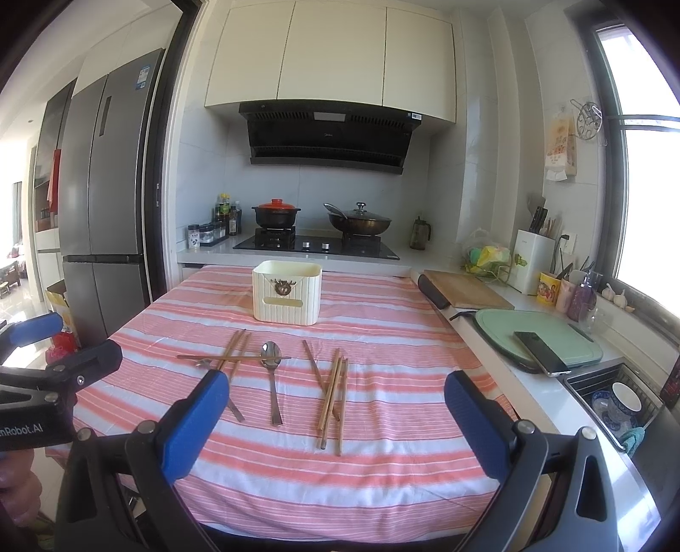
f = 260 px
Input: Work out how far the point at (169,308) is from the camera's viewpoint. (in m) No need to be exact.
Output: About 0.62 m from the camera.
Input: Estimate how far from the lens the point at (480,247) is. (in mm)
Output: Close to 992 mm.
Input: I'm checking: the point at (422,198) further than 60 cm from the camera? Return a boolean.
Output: true
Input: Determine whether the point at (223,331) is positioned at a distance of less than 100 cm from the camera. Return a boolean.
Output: true
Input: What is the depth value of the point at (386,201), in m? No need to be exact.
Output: It's 1.50 m away.
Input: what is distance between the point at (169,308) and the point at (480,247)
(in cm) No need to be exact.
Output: It comes to 118 cm.
